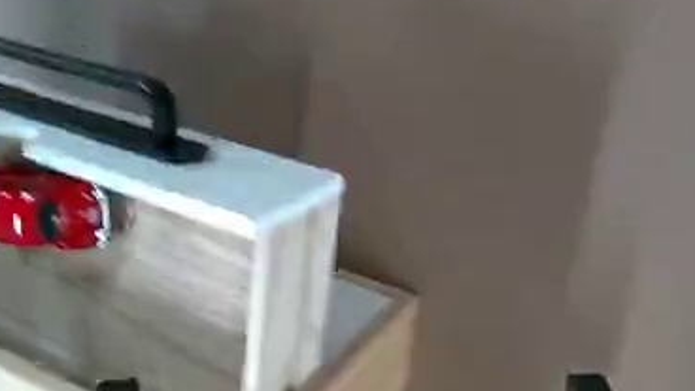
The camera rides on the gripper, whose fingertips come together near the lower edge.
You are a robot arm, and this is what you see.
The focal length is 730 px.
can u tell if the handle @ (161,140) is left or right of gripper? left
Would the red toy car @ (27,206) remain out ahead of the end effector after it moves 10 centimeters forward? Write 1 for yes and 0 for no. 1
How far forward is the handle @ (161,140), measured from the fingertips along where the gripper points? 21.5 centimeters
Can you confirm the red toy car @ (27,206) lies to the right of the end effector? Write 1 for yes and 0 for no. 0
